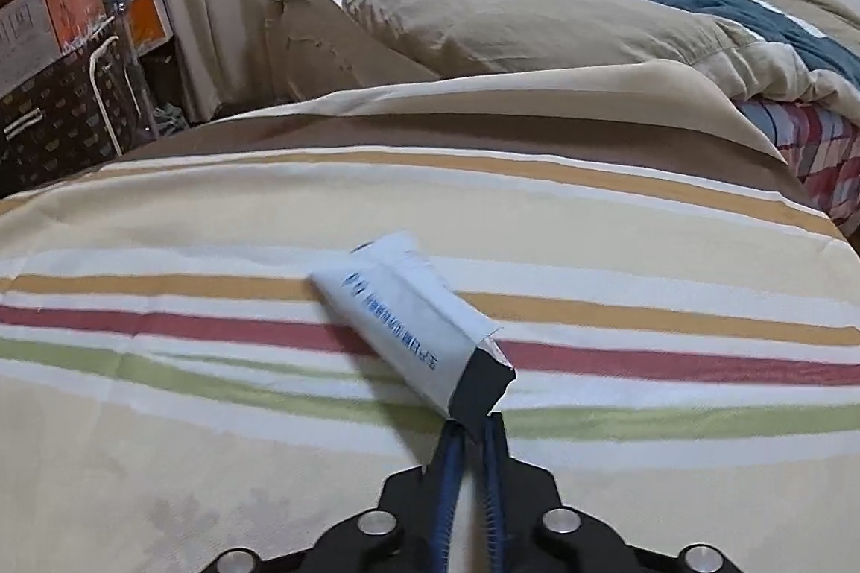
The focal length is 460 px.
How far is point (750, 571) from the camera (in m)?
0.100
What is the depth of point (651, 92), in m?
0.213
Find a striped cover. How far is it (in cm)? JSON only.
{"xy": [115, 387], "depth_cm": 12.7}
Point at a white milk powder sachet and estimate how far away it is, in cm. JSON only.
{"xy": [384, 289], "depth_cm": 14.2}
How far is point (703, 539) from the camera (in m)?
0.107
